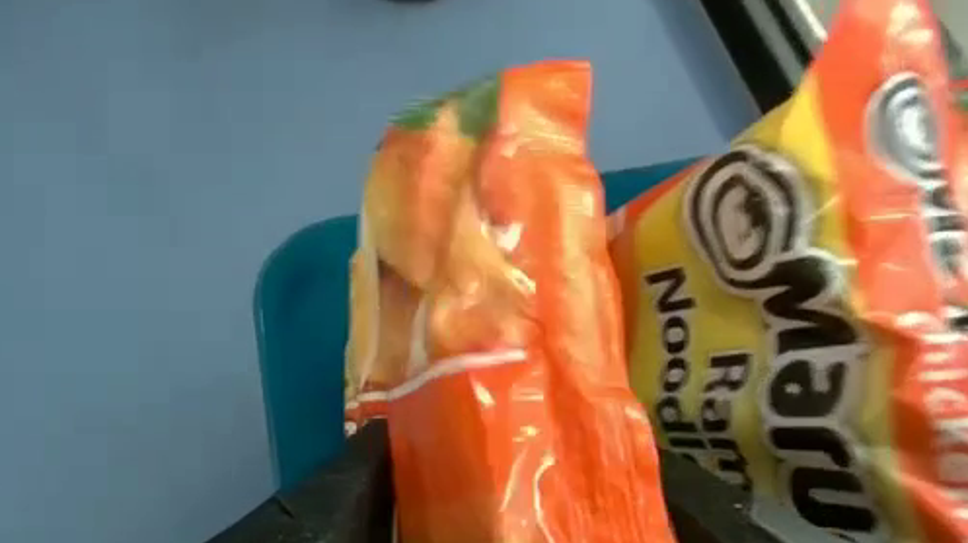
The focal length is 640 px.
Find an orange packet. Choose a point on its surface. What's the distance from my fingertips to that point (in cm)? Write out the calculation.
Where the fingertips would meet: pixel (508, 461), depth ≈ 10.9 cm
Orange packet: pixel (507, 388), depth ≈ 7.7 cm
Forward = object depth - fingertip depth = 7.7 - 10.9 = -3.2 cm
Right of the fingertips ≈ -0.3 cm
Down from the fingertips ≈ -1.4 cm
Distance = √(forward² + right² + down²) = √((-3.2)² + (-0.3)² + (-1.4)²) = 3.5 cm
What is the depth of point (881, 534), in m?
0.081
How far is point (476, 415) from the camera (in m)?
0.076
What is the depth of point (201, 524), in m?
0.183
